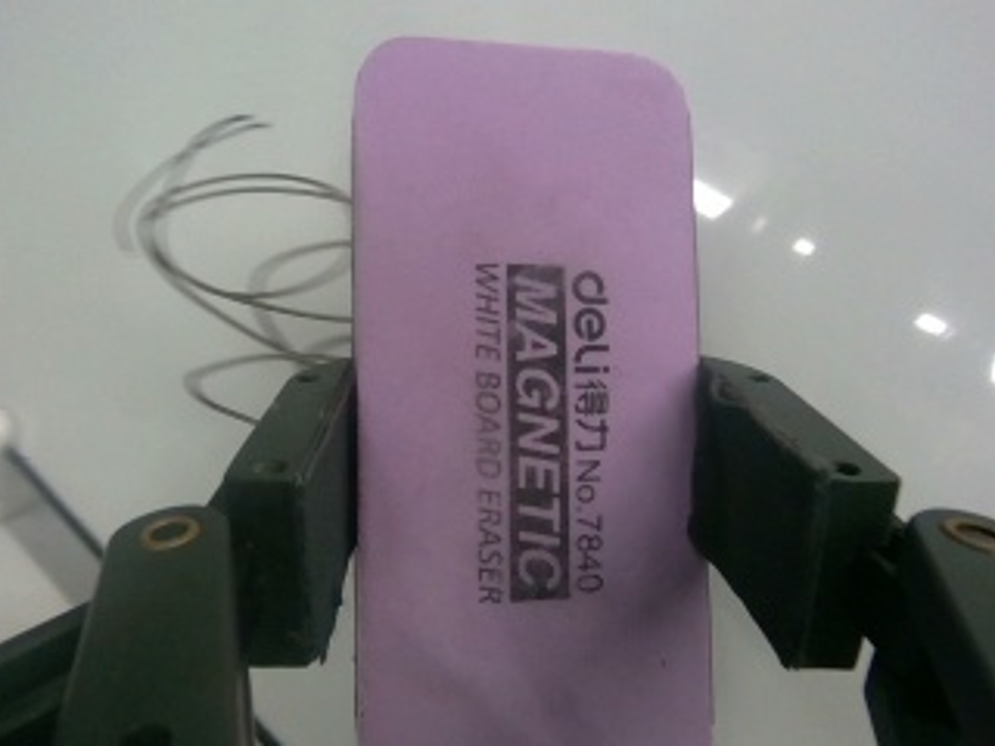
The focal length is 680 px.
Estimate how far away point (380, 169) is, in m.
0.088
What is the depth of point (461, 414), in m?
0.087
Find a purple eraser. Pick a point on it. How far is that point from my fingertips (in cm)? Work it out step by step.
Where the fingertips would meet: pixel (518, 411), depth ≈ 11.2 cm
Purple eraser: pixel (533, 579), depth ≈ 8.6 cm
Ahead = object depth - fingertip depth = 8.6 - 11.2 = -2.6 cm
Right of the fingertips ≈ 0.0 cm
Down from the fingertips ≈ 2.0 cm
Total distance = √(ahead² + right² + down²) = √((-2.6)² + 0.0² + 2.0²) = 3.3 cm
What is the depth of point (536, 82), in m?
0.091
